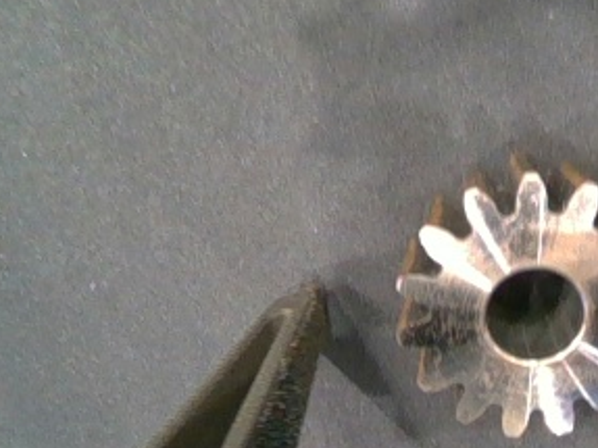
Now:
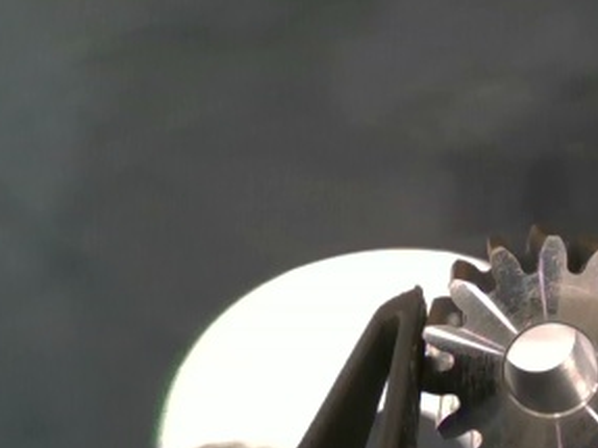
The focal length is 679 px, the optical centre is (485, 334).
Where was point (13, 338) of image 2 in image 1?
out of view
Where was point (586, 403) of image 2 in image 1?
moved
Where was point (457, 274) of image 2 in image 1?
moved
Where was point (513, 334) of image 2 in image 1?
moved
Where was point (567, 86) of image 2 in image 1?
out of view
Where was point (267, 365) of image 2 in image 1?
out of view
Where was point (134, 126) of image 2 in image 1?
out of view
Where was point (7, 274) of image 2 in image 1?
out of view
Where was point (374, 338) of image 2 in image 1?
on the gripper
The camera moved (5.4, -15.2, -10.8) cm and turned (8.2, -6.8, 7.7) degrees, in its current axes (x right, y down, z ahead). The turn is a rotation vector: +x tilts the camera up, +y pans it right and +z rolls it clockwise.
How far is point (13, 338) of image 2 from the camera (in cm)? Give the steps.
In image 1: out of view, so can't triangulate
Depth by eye ≈ 20.1 cm
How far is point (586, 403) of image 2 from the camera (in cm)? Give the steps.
In image 1: it moved, so can't triangulate
Depth by eye ≈ 11.1 cm
